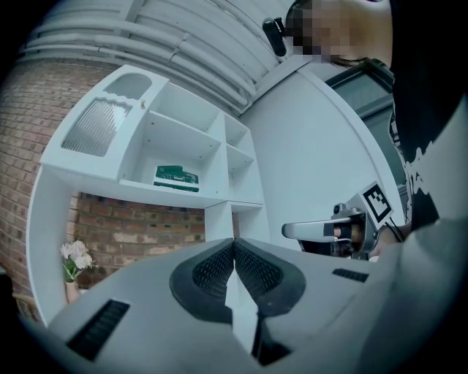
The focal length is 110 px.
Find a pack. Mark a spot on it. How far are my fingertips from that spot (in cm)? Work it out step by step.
Where the fingertips would meet: at (241, 235), depth ≈ 11.0 cm
Pack: at (175, 178), depth ≈ 36.0 cm
Forward = object depth - fingertip depth = 36.0 - 11.0 = 25.0 cm
Right of the fingertips ≈ -21.2 cm
Down from the fingertips ≈ -7.7 cm
Distance = √(forward² + right² + down²) = √(25.0² + (-21.2)² + (-7.7)²) = 33.7 cm
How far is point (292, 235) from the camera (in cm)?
14.2
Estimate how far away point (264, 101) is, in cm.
126.0
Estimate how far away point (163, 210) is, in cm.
54.5
